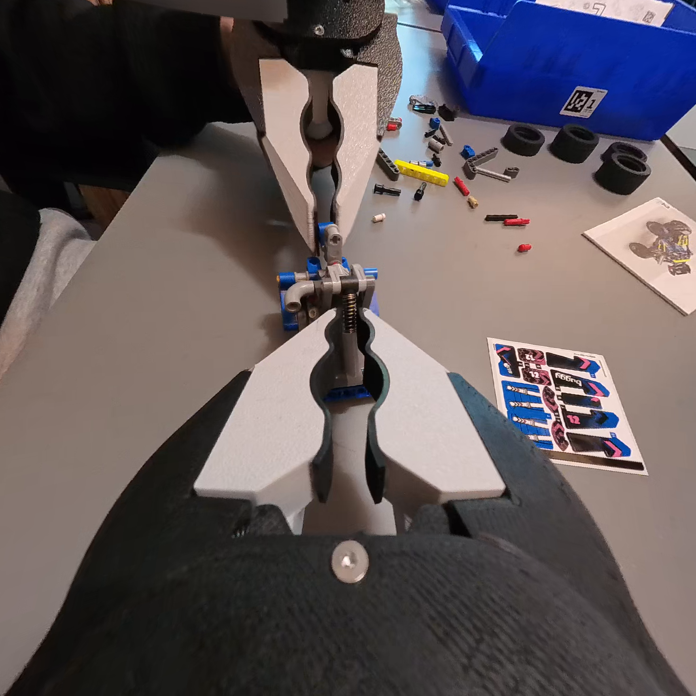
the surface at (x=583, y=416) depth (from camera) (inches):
7.8
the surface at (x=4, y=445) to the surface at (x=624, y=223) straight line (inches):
19.1
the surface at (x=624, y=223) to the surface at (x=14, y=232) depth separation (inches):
2.0
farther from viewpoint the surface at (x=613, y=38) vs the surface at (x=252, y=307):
surface at (x=613, y=38)
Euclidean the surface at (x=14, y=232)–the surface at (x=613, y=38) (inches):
23.3
